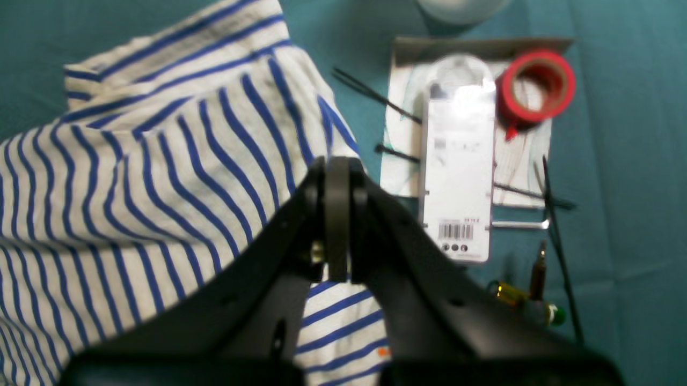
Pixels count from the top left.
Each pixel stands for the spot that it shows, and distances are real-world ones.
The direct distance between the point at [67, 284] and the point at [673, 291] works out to 471 millimetres.
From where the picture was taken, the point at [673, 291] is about 215 millimetres away.
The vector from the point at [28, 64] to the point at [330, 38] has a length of 248 millimetres.
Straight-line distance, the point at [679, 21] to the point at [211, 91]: 354 millimetres.
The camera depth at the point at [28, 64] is 235 millimetres.
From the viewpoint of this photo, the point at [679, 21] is 212 millimetres away.
